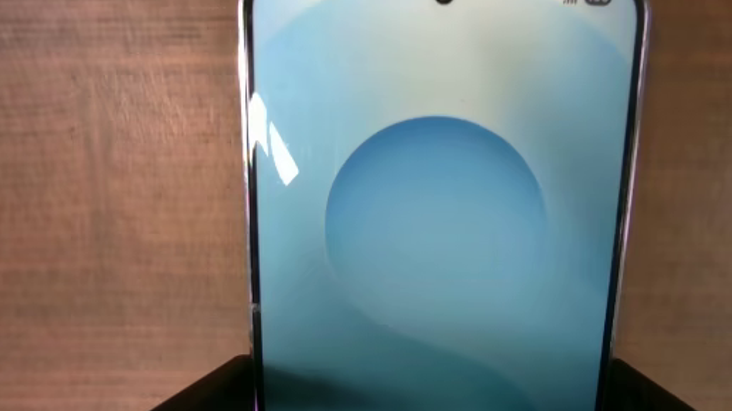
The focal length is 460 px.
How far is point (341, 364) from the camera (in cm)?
9.1
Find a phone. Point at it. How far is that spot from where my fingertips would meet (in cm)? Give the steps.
Where the fingertips would meet: at (430, 381), depth ≈ 9.5 cm
Phone: at (441, 77), depth ≈ 8.2 cm
Forward = object depth - fingertip depth = 8.2 - 9.5 = -1.3 cm
Right of the fingertips ≈ 0.2 cm
Down from the fingertips ≈ -5.9 cm
Straight-line distance = sqrt(forward^2 + right^2 + down^2) = sqrt((-1.3)^2 + 0.2^2 + (-5.9)^2) = 6.0 cm
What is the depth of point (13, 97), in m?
0.09
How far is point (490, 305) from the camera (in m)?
0.09
